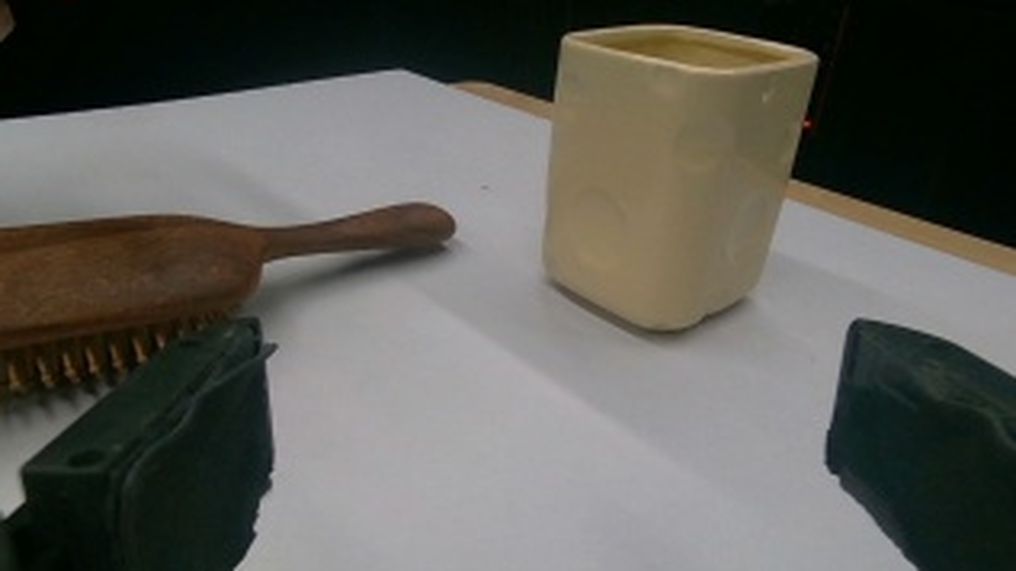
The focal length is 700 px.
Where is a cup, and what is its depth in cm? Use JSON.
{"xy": [681, 97], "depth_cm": 23.9}
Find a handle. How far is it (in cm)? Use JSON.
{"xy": [408, 226], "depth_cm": 33.1}
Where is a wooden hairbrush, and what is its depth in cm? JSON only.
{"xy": [1, 312], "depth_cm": 22.0}
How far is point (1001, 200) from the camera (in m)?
1.46
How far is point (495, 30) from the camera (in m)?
1.51
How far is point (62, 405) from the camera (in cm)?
24.0
